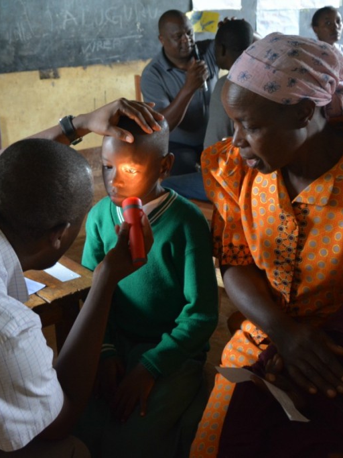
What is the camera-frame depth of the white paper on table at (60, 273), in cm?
219.3
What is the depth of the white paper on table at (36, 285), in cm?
207.4
